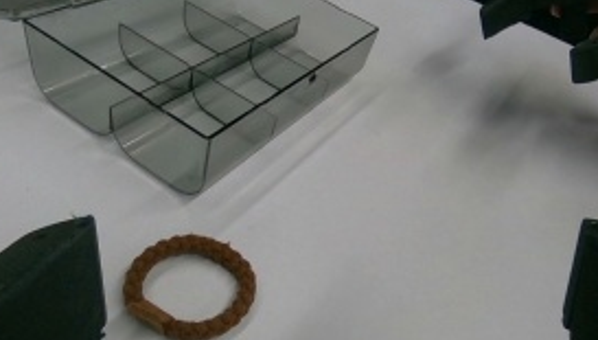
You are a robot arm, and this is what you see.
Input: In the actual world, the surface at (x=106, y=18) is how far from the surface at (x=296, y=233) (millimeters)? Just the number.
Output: 172
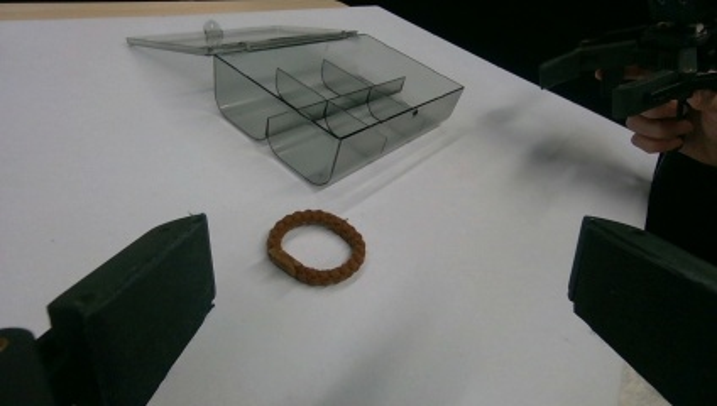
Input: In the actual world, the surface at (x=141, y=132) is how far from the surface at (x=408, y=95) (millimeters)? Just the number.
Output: 247
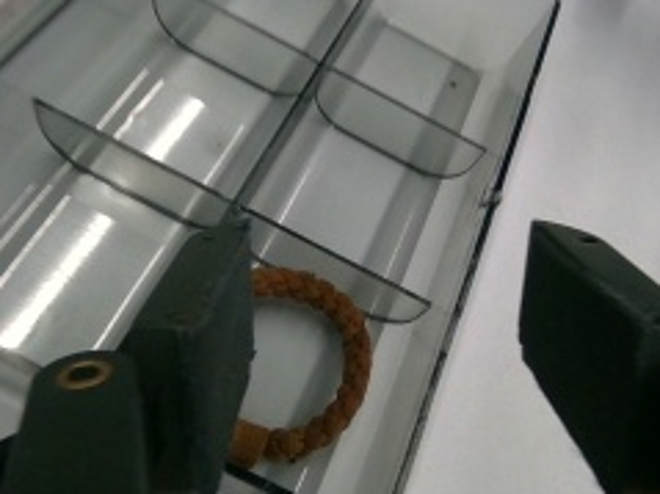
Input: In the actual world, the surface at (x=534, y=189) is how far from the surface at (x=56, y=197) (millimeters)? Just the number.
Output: 165
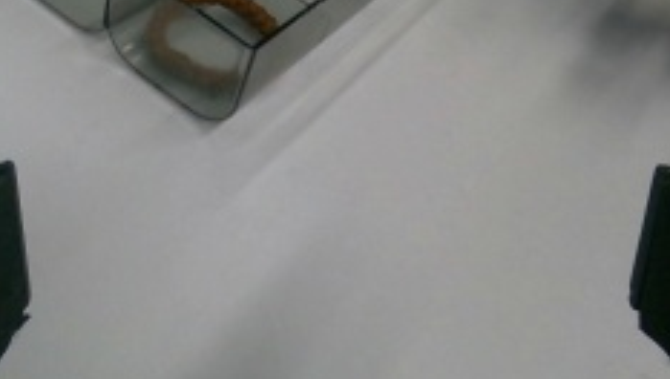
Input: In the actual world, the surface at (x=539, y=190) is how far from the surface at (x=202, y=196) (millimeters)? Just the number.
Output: 145
